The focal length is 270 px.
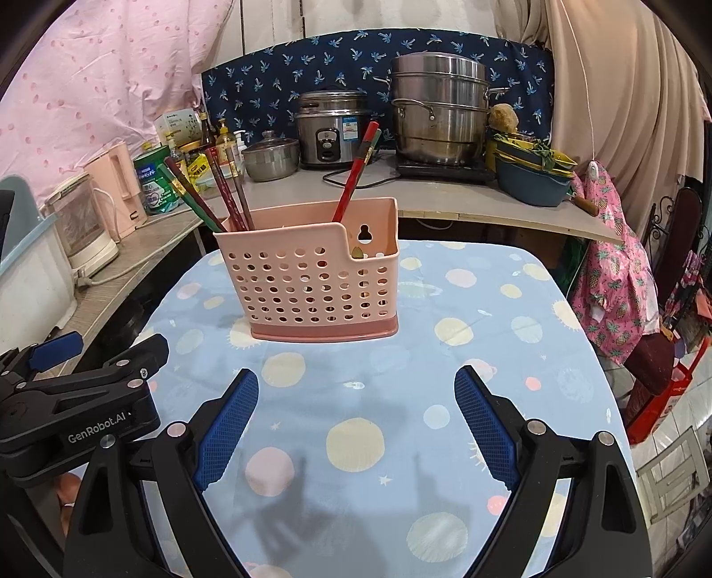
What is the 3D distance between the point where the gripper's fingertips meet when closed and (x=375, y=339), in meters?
0.191

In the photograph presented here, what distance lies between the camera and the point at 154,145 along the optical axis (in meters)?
0.711

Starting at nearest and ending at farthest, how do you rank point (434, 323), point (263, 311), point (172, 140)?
point (263, 311) < point (434, 323) < point (172, 140)

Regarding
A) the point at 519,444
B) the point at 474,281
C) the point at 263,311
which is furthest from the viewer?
the point at 474,281

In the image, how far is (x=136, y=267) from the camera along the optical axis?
1.249 ft

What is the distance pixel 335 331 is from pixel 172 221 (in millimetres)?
524

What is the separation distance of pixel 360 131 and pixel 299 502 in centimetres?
87.8

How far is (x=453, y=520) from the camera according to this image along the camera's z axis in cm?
16.0

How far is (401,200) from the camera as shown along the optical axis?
572 mm

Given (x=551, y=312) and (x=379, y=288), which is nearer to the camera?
(x=379, y=288)

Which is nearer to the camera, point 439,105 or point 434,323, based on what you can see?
point 434,323

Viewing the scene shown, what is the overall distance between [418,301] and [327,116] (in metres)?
0.640

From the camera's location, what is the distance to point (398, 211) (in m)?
0.533

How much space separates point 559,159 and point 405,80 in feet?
1.445

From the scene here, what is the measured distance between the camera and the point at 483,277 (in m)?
0.398

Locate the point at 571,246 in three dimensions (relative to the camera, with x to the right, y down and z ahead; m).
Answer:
(0.644, -0.159, 0.636)

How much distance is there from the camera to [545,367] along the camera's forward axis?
26.1cm

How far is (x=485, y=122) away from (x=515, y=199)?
0.778 ft

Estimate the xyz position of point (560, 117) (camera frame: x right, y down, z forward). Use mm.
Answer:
(728, -655, 622)

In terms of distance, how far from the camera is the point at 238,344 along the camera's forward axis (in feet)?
1.069

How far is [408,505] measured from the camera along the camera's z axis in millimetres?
176

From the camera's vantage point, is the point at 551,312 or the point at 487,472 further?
the point at 551,312

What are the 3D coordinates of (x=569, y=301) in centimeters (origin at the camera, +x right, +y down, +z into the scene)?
(67.2, 0.9, 68.8)

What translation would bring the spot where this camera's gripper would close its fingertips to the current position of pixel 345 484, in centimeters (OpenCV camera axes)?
(-1.1, 12.1, 6.6)

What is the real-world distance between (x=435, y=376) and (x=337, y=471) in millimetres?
138

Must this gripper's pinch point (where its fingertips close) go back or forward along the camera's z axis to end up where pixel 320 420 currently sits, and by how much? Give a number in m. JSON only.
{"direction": "forward", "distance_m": 0.115}

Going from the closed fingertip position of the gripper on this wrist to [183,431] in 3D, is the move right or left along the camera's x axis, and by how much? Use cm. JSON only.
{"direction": "left", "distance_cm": 5.6}
